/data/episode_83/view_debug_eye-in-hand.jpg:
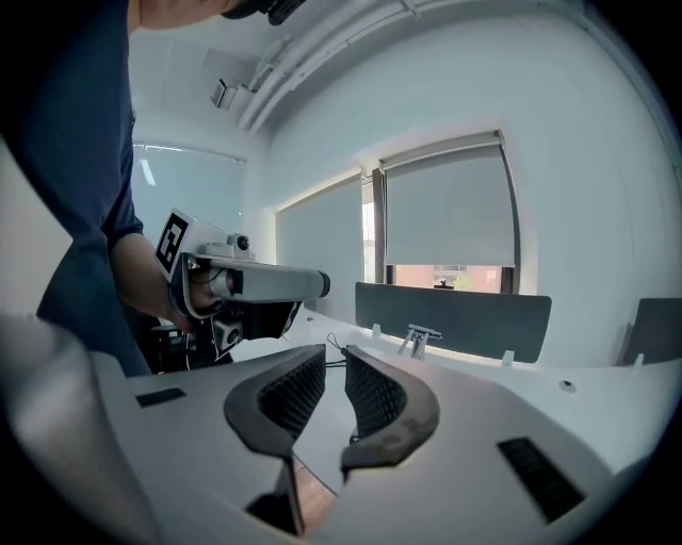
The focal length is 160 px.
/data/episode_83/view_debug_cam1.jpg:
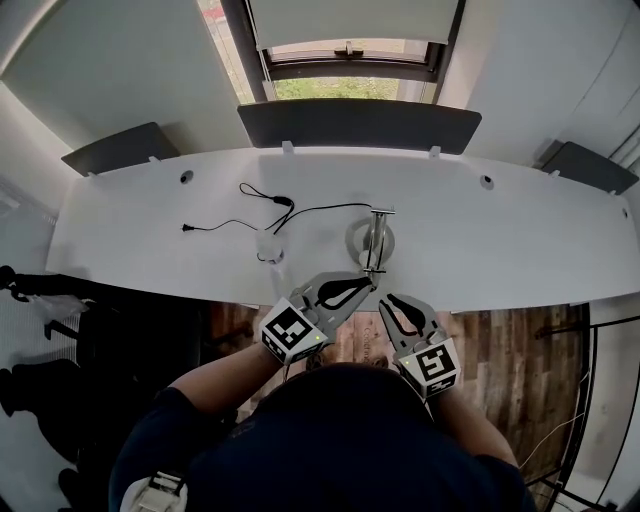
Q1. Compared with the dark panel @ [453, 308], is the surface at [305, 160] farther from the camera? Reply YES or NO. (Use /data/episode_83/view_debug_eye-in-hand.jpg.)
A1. YES.

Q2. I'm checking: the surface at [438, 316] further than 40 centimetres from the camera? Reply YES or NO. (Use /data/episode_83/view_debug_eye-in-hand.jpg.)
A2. YES.

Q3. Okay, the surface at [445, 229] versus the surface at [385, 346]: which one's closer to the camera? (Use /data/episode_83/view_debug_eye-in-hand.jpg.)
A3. The surface at [385, 346].

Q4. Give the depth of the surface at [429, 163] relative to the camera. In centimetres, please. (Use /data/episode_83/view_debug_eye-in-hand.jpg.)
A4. About 75.8 centimetres.

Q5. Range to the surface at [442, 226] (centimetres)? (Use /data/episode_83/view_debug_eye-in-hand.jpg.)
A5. About 75.9 centimetres.

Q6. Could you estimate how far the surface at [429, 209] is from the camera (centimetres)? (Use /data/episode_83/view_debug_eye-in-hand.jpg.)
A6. About 79.4 centimetres.

